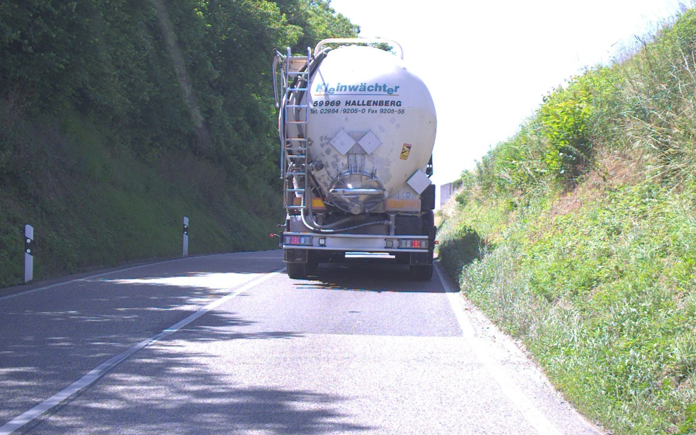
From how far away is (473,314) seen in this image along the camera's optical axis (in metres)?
17.0

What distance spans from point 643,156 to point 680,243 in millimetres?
4430

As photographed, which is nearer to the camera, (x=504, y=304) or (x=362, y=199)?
(x=504, y=304)

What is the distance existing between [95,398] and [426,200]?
12.5 meters

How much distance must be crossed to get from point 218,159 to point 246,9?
8.00 metres

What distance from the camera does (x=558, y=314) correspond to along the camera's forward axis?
1224cm

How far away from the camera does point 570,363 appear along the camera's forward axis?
10.4m

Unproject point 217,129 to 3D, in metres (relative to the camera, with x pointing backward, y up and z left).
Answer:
(-53.56, 3.40, 5.06)

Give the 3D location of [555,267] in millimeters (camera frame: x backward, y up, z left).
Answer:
(-13700, -494, -2065)

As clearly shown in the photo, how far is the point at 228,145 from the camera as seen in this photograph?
5253 centimetres

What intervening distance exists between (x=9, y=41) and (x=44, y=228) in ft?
24.2

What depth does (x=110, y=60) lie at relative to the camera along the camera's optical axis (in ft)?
110

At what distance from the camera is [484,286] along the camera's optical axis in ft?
59.8

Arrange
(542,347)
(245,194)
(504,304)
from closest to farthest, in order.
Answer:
(542,347) < (504,304) < (245,194)

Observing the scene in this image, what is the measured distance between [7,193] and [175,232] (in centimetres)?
1290

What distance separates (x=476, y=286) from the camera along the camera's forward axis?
61.5 feet

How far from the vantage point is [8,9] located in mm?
28296

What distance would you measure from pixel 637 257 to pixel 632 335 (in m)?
1.96

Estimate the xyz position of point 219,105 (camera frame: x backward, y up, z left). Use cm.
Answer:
(-5121, 413, 478)

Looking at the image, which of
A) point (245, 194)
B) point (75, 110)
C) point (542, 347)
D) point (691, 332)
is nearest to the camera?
point (691, 332)

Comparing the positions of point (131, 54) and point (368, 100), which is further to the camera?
point (131, 54)

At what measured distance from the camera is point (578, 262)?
13.2 metres
